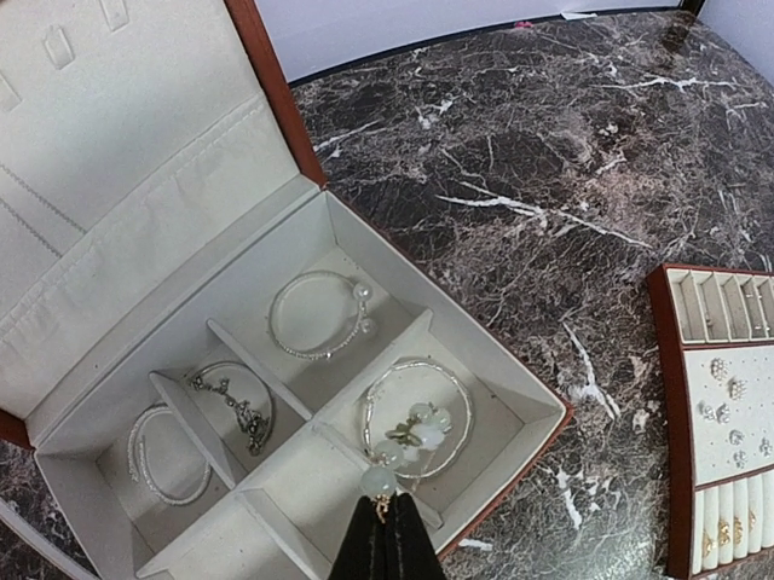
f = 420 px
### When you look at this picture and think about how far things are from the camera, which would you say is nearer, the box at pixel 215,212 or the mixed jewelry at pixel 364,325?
The box.

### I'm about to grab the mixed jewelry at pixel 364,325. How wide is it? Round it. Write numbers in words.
Six centimetres.

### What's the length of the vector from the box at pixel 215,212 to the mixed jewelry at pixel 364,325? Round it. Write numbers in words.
Ten centimetres.

